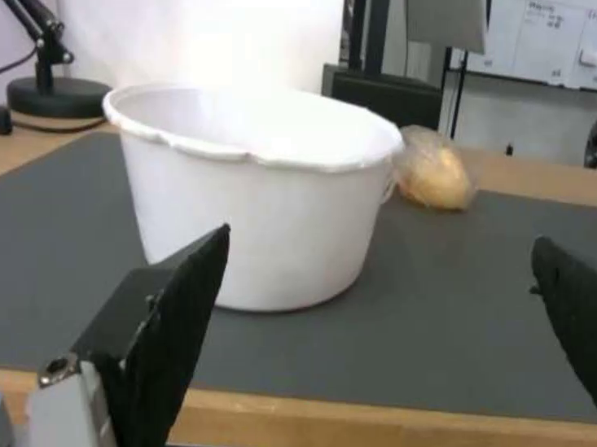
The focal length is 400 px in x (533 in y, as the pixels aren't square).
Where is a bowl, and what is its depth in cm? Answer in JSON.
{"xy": [261, 192], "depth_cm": 23.9}
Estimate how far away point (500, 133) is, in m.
3.164
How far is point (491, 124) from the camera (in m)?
3.138
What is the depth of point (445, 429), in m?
0.237
